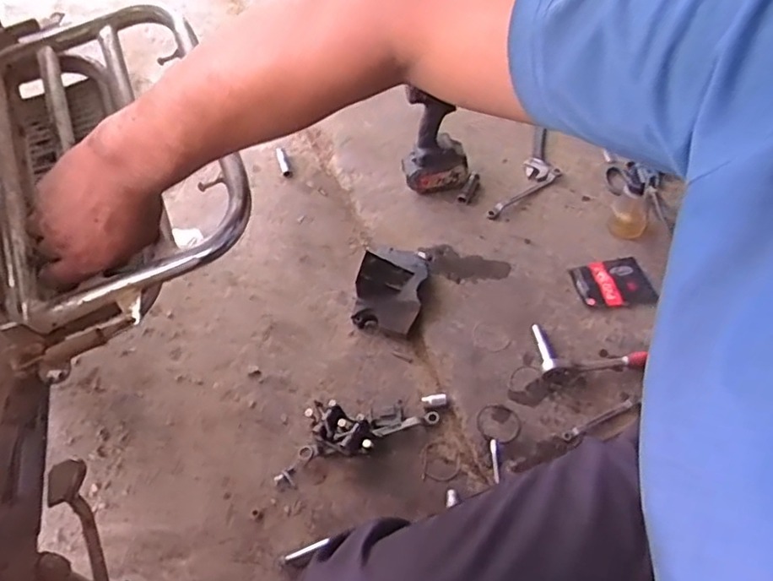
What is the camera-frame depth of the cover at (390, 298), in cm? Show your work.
Opposite edges: (402, 250), (383, 333)
Physical span across the line of sight ≈ 15.1 cm
Apparent span = √((402 − 383)² + (333 − 250)²) = 85 px
Focal length ≈ 600 px
Depth = focal length × physical span / apparent span = 600 × 15.1 / 85 = 106.6 cm
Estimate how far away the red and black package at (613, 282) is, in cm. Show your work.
Opposite edges: (574, 286), (648, 278)
Physical span across the line of sight ≈ 13.4 cm
Apparent span = √((648 − 574)² + (286 − 278)²) = 74 px
Depth = focal length × physical span / apparent span = 600 × 13.4 / 74 = 108.6 cm
